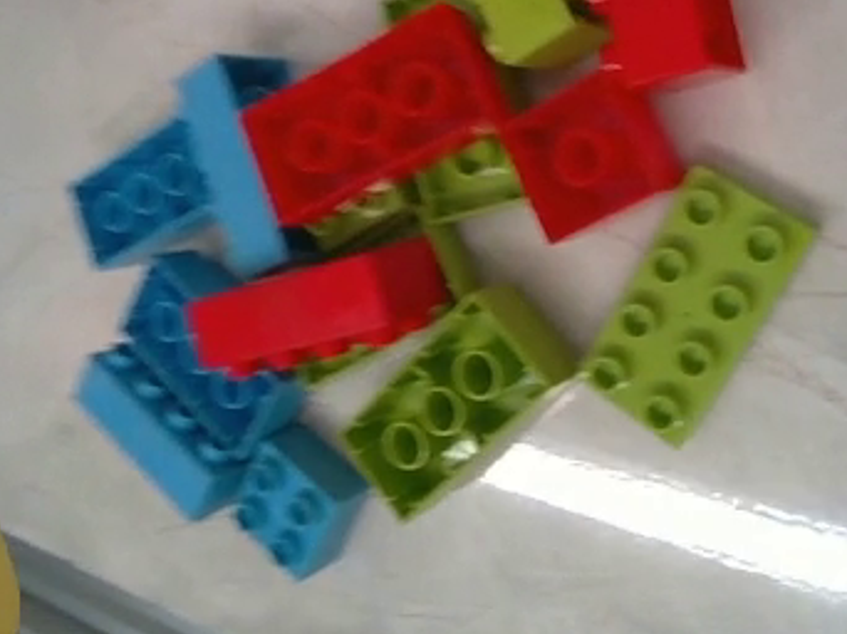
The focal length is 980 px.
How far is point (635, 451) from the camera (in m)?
0.25
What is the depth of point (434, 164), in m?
0.26
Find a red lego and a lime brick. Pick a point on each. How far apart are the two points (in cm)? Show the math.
Red lego: at (590, 149), depth ~ 23.1 cm
Lime brick: at (716, 268), depth ~ 22.8 cm
Difference in the image plane ~ 4.0 cm
Depth difference = 23.1 - 22.8 = 0.3 cm
Straight-line distance = sqrt(difference in the image plane**2 + depth difference**2) = sqrt(4.0**2 + 0.3**2) = 4.0 cm
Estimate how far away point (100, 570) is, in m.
0.37
